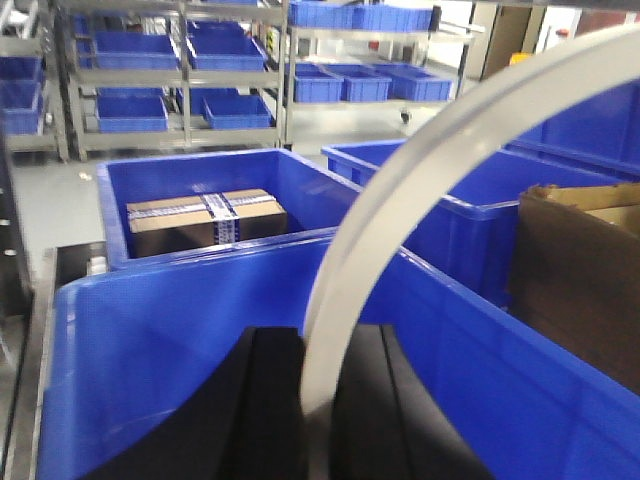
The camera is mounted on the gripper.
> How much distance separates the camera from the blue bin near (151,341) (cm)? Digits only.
49
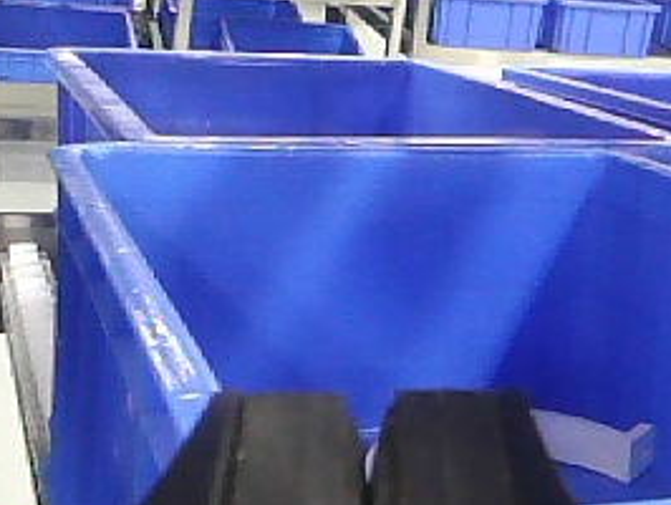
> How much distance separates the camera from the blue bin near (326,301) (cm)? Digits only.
69
